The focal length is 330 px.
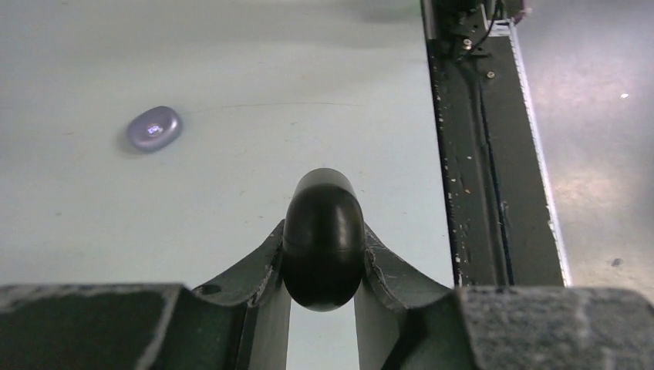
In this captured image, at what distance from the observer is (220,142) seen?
0.416m

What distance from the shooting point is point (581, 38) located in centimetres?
48.2

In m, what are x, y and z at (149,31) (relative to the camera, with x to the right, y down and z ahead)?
(-0.257, -0.218, 0.468)

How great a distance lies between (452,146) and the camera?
42.0 cm

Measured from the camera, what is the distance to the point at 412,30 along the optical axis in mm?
481

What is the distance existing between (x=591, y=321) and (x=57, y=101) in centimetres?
56.4

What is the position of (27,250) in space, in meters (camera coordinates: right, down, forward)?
(-0.339, 0.073, 0.368)

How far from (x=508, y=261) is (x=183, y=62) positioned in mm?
484

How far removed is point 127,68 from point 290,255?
475mm

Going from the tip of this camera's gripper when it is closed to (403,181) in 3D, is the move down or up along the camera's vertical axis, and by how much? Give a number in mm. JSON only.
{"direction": "up", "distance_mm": 24}

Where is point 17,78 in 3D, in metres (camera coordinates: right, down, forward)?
(-0.416, -0.143, 0.439)

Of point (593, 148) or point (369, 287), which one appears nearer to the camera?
point (369, 287)

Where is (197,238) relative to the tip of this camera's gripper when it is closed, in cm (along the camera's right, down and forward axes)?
(-14.9, 4.2, 22.8)

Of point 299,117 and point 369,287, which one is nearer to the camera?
point 369,287

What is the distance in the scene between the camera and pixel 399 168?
41.2 cm

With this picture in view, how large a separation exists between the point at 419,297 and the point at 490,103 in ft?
1.533

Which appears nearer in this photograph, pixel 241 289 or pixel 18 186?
pixel 241 289

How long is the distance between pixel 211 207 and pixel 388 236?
0.686 ft

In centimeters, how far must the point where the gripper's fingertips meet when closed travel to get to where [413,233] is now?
26.0

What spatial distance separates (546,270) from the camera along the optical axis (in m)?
0.372

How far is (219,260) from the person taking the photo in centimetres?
37.0

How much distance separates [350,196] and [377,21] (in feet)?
1.511

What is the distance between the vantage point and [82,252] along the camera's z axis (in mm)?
369

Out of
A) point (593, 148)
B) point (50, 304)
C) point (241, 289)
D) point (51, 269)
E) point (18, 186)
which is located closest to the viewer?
point (50, 304)

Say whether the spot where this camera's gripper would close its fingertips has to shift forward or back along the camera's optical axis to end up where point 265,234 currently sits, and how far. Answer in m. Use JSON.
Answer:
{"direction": "forward", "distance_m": 0.232}

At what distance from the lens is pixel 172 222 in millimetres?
382

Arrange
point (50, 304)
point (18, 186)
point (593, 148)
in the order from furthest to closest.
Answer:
point (593, 148), point (18, 186), point (50, 304)
